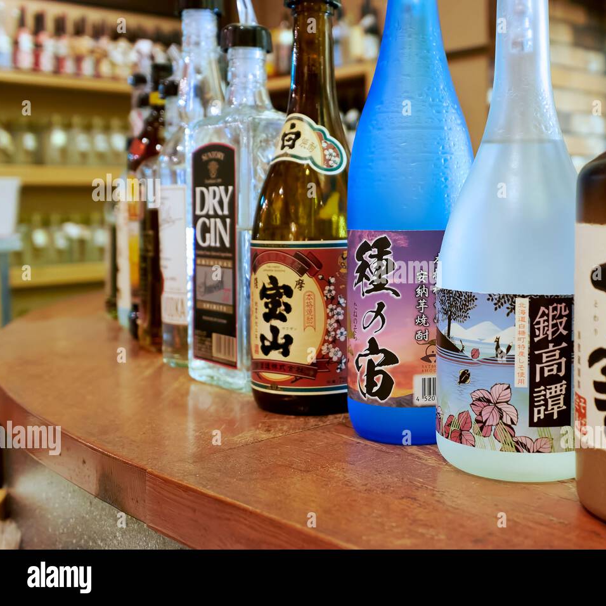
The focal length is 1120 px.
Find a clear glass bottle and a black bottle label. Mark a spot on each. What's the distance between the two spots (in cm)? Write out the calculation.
Clear glass bottle: pixel (229, 211), depth ≈ 73.9 cm
Black bottle label: pixel (215, 254), depth ≈ 74.6 cm
Offset in the image plane ≈ 3.0 cm
Depth offset = 74.6 - 73.9 = 0.7 cm
Straight-line distance = √(offset in the image plane² + depth offset²) = √(3.0² + 0.7²) = 3.1 cm
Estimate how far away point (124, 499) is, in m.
0.578
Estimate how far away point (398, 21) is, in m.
0.624
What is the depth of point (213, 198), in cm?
74.6
